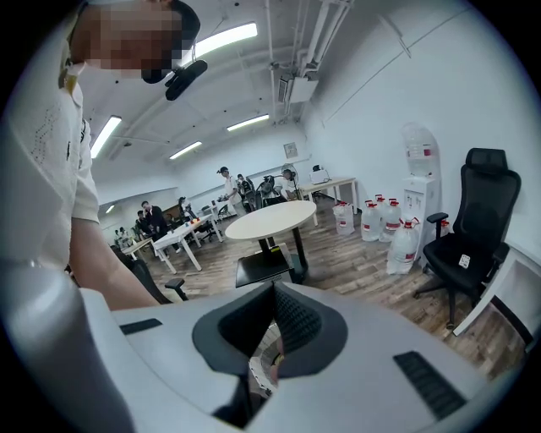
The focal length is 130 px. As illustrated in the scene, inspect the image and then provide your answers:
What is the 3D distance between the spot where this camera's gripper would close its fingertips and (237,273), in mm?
1135

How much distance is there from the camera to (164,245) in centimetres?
218.6

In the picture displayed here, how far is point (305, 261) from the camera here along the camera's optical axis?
1.737 meters

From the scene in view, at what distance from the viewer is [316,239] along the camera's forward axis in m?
2.260

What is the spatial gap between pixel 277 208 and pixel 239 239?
0.804 meters

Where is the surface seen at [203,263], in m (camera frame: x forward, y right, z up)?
(2.637, -1.586, -1.072)

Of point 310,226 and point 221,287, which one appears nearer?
point 221,287

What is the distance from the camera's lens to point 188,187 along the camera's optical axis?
592.2cm

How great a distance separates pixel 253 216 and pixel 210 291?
1393 mm

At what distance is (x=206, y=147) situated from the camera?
17.565 ft

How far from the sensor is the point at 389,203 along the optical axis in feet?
4.852

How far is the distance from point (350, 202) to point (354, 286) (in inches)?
104.74

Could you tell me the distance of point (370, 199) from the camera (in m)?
2.223

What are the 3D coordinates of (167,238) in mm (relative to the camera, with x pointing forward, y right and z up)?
(2212, -2188, -438)

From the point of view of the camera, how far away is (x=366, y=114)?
1534 millimetres

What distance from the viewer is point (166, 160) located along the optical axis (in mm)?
4929

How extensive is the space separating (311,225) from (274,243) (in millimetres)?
1353

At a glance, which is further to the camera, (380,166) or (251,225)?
(380,166)

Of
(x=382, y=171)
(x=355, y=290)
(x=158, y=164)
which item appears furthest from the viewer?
(x=158, y=164)

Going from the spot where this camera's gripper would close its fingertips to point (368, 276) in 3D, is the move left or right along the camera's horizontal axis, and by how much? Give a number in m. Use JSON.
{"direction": "right", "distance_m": 1.101}

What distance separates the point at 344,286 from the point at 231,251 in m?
2.432

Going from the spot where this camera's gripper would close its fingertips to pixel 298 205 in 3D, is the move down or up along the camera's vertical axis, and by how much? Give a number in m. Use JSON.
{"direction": "up", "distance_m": 0.190}

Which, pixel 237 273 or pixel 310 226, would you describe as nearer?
pixel 237 273

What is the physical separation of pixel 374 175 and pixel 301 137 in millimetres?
4612

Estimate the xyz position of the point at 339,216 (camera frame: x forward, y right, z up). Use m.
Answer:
(2.069, 1.188, 0.006)

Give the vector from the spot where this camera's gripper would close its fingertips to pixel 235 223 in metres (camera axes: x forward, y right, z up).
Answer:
(1.457, -0.451, -0.028)

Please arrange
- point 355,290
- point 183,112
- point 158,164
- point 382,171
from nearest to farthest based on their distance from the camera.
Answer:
point 355,290 → point 382,171 → point 183,112 → point 158,164
